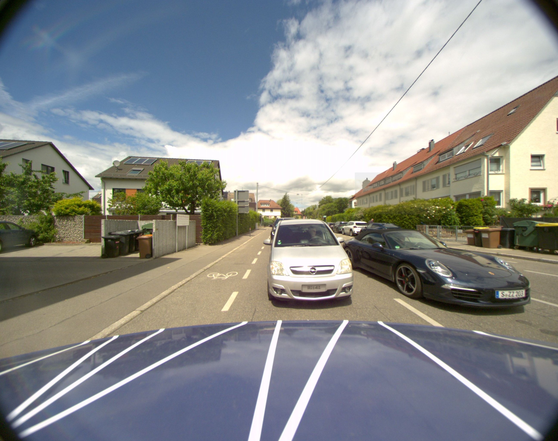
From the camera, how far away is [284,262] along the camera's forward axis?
3.71 metres

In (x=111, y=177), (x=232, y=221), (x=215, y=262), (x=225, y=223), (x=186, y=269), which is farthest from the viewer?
(x=111, y=177)

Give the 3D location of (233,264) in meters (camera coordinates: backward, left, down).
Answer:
(-7.95, 1.89, 1.68)

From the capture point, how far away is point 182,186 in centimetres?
1474

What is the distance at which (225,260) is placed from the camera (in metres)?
8.77

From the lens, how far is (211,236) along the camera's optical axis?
12.3 m

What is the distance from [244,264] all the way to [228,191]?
56.2 meters

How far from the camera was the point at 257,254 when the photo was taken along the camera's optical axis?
10.1 metres

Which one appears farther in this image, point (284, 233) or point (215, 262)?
point (215, 262)

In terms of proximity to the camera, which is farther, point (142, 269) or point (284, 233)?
point (142, 269)

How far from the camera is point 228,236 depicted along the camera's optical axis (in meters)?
15.7

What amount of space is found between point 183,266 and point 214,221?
550 cm

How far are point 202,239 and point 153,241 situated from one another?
4.13 metres

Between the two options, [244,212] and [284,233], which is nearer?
[284,233]

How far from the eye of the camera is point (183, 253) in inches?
395

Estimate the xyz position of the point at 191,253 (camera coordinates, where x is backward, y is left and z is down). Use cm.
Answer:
(-1026, 463, 160)

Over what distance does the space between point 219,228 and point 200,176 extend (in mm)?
3827

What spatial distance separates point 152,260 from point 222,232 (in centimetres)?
550

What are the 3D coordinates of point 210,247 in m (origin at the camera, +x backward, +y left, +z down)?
(-12.46, 4.46, 1.56)

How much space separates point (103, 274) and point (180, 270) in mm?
2186

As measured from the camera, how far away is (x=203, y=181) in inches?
494

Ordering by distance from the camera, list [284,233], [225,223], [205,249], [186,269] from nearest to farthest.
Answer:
[284,233]
[186,269]
[205,249]
[225,223]

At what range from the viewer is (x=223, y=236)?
14597mm
